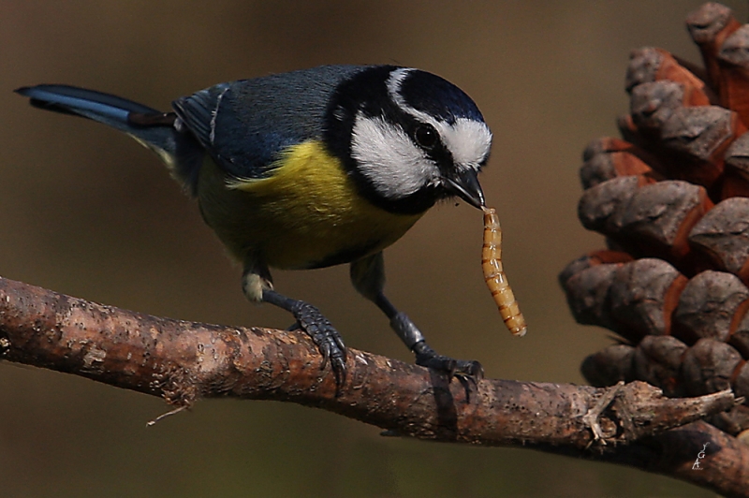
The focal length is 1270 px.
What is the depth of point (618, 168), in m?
0.230
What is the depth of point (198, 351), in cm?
20.3
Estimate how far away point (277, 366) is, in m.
0.212
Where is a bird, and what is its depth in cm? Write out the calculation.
Position in the image: (311, 173)
Edges: (15, 91), (479, 207)
Span in the image = sqrt((479 - 15)^2 + (207 - 91)^2) = 478 px
Physical span ≈ 10.5 cm
Depth = focal length * physical span / span in the image = 1270 * 10.5 / 478 = 27.9 cm
